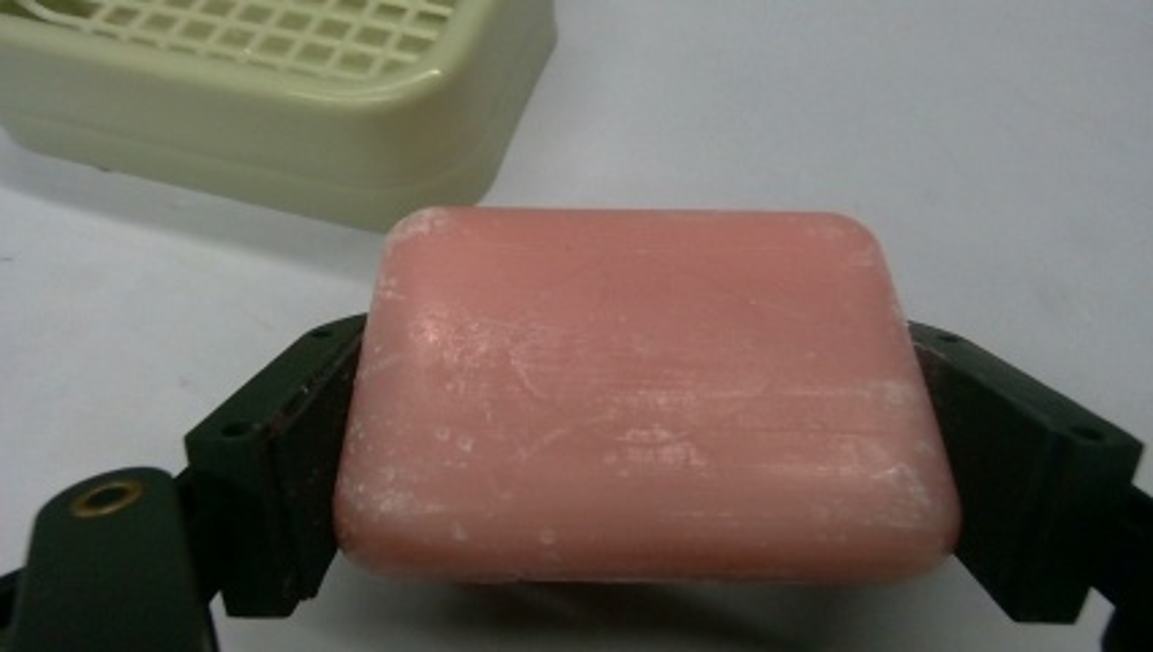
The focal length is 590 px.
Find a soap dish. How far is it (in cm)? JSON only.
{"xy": [324, 110], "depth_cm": 10.1}
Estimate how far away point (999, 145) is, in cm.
13.9
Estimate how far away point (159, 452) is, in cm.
10.5
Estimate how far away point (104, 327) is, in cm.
11.6
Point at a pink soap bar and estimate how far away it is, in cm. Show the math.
Position in the image: (643, 414)
Endpoints: (354, 395), (925, 395)
Apparent size = 925 - 354 = 571 px
Actual size ≈ 6.8 cm
Depth = focal length · actual size / apparent size = 590 · 6.8 / 571 = 7.0 cm
